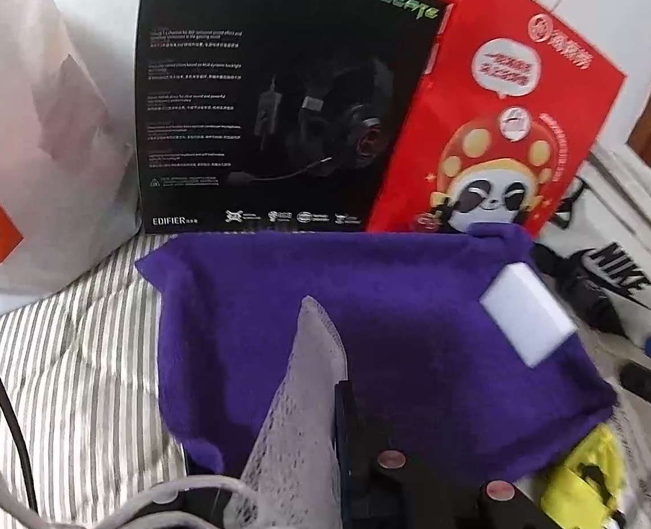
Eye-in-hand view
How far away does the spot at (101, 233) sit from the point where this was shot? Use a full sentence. The camera sees the spot at (101, 233) at a depth of 9.4 inches.
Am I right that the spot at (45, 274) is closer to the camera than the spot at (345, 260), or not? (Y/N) Y
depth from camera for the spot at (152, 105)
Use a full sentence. The picture puts the spot at (152, 105) at a depth of 8.2 inches.
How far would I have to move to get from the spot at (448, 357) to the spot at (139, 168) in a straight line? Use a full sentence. The spot at (139, 168) lies at a distance from the spot at (448, 357) of about 11.2 inches.
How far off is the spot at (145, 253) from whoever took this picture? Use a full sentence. The spot at (145, 253) lies at roughly 10.7 inches from the camera.
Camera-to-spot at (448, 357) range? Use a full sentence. From the viewpoint of this photo, the spot at (448, 357) is 10.1 inches away.
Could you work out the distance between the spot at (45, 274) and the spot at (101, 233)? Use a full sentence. The spot at (45, 274) and the spot at (101, 233) sit about 2.3 inches from each other.
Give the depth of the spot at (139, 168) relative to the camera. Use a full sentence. Seen from the camera, the spot at (139, 168) lies at a depth of 9.4 inches.
